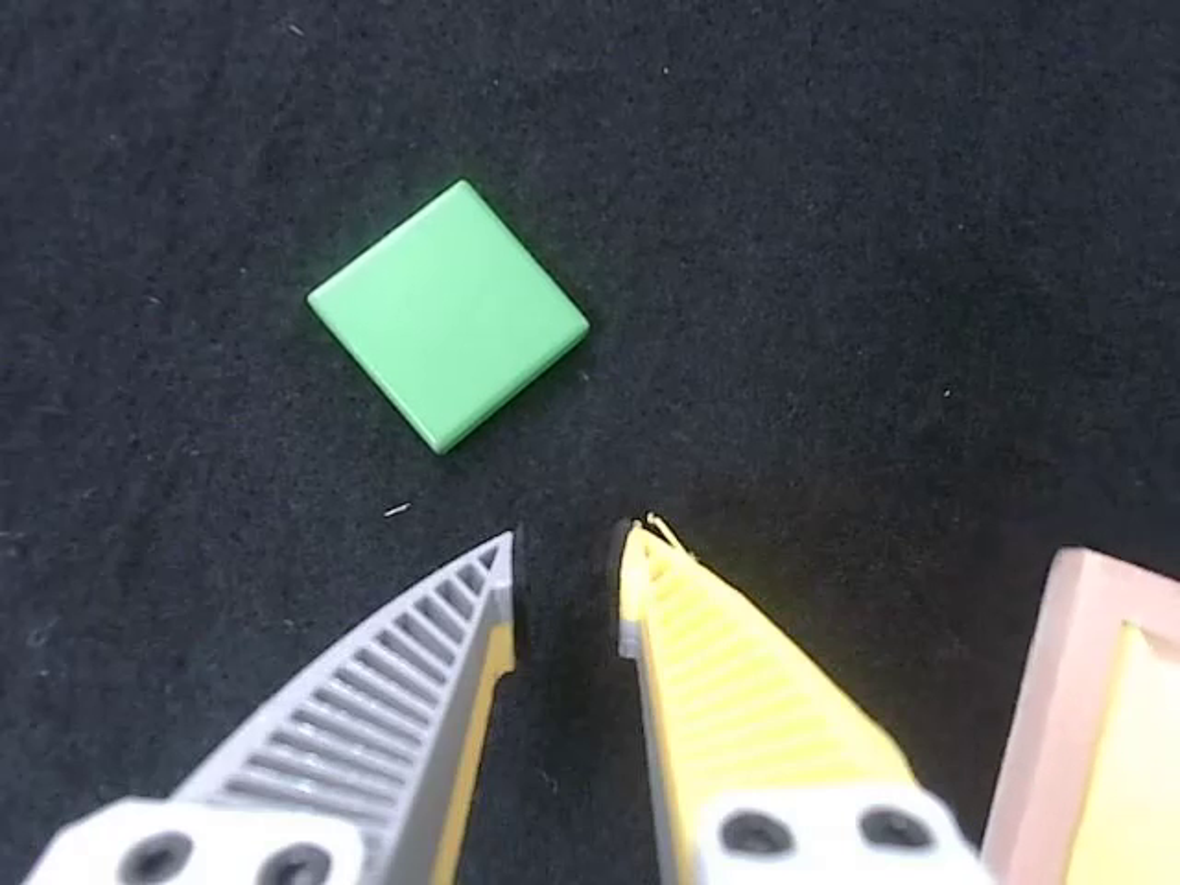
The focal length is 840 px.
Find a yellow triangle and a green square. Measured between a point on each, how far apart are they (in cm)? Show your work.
Yellow triangle: pixel (1134, 777), depth ≈ 14.0 cm
Green square: pixel (447, 314), depth ≈ 13.9 cm
Difference in the image plane ≈ 13.9 cm
Depth difference = 14.0 - 13.9 = 0.1 cm
Total distance = √(difference in the image plane² + depth difference²) = √(13.9² + 0.1²) = 13.9 cm
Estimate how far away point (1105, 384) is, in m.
0.16
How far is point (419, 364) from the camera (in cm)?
13.8
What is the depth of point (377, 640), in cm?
10.2
